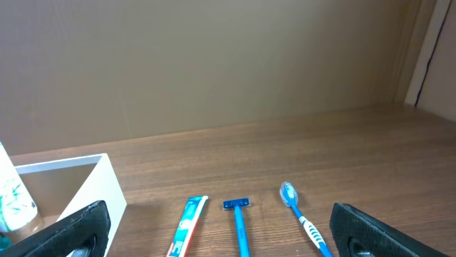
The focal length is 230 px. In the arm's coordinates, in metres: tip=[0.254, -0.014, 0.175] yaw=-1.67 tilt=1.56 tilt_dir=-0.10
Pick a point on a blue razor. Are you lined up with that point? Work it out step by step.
Blue razor: at (231, 204)
Going straight down, the gripper lands: below the picture
Gap right in the picture ~ -0.013 m
Gap up in the picture ~ 0.199 m
Picture right, in the arm's axes = (cos(yaw), sin(yaw)) = (cos(-1.67), sin(-1.67)) = (-0.099, -0.995)
Picture up, in the arm's axes = (-sin(yaw), cos(yaw)) = (0.995, -0.099)
Move = gap right * picture right + gap up * picture up = -0.013 * (-0.099, -0.995) + 0.199 * (0.995, -0.099) = (0.199, -0.007) m
New position = tip + move = (0.254, -0.014) + (0.199, -0.007) = (0.453, -0.021) m
Length of the move = sqrt(0.199**2 + (-0.007)**2) = 0.199 m
Lined up (within 0.02 m)? 0.199 >= 0.02, so no
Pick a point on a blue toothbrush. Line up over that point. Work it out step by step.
Blue toothbrush: at (288, 195)
Going straight down, the gripper lands: below the picture
Gap right in the picture ~ 0.073 m
Gap up in the picture ~ 0.196 m
Picture right, in the arm's axes = (cos(yaw), sin(yaw)) = (cos(-1.67), sin(-1.67)) = (-0.099, -0.995)
Picture up, in the arm's axes = (-sin(yaw), cos(yaw)) = (0.995, -0.099)
Move = gap right * picture right + gap up * picture up = 0.073 * (-0.099, -0.995) + 0.196 * (0.995, -0.099) = (0.188, -0.092) m
New position = tip + move = (0.254, -0.014) + (0.188, -0.092) = (0.442, -0.106) m
Length of the move = sqrt(0.188**2 + (-0.092)**2) = 0.209 m
Lined up already (within 0.02 m)? 0.209 >= 0.02, so no
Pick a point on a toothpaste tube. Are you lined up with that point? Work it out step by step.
Toothpaste tube: at (197, 200)
Going straight down, the gripper lands: below the picture
Gap right in the picture ~ -0.067 m
Gap up in the picture ~ 0.207 m
Picture right, in the arm's axes = (cos(yaw), sin(yaw)) = (cos(-1.67), sin(-1.67)) = (-0.099, -0.995)
Picture up, in the arm's axes = (-sin(yaw), cos(yaw)) = (0.995, -0.099)
Move = gap right * picture right + gap up * picture up = -0.067 * (-0.099, -0.995) + 0.207 * (0.995, -0.099) = (0.213, 0.046) m
New position = tip + move = (0.254, -0.014) + (0.213, 0.046) = (0.467, 0.032) m
Length of the move = sqrt(0.213**2 + 0.046**2) = 0.218 m
Lined up (within 0.02 m)? 0.218 >= 0.02, so no
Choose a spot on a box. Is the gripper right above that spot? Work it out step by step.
Box: at (67, 183)
Going straight down, the gripper lands: below the picture
Gap right in the picture ~ -0.267 m
Gap up in the picture ~ 0.216 m
Picture right, in the arm's axes = (cos(yaw), sin(yaw)) = (cos(-1.67), sin(-1.67)) = (-0.099, -0.995)
Picture up, in the arm's axes = (-sin(yaw), cos(yaw)) = (0.995, -0.099)
Move = gap right * picture right + gap up * picture up = -0.267 * (-0.099, -0.995) + 0.216 * (0.995, -0.099) = (0.241, 0.244) m
New position = tip + move = (0.254, -0.014) + (0.241, 0.244) = (0.495, 0.230) m
Length of the move = sqrt(0.241**2 + 0.244**2) = 0.343 m
Lined up (within 0.02 m)? 0.343 >= 0.02, so no
